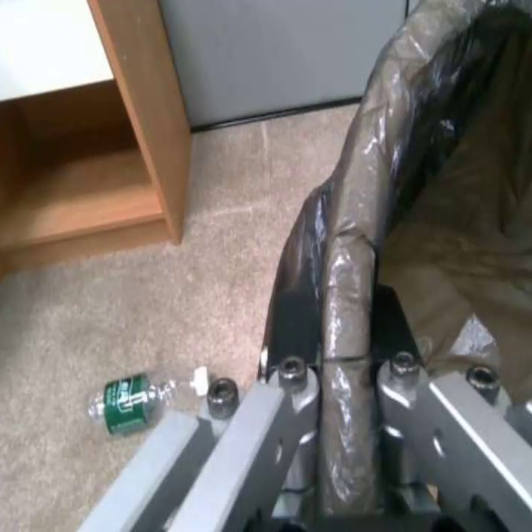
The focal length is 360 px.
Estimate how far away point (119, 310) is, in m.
0.70
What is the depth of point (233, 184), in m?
0.86
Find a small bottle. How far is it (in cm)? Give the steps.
Pixel: (131, 401)
Opposite edges: (89, 415), (174, 392)
Span in the image = sqrt((174 - 89)**2 + (415 - 392)**2) = 88 px
Real span ~ 13.4 cm
Depth = focal length * real span / span in the image = 360 * 13.4 / 88 = 54.8 cm
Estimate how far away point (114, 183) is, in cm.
79.7
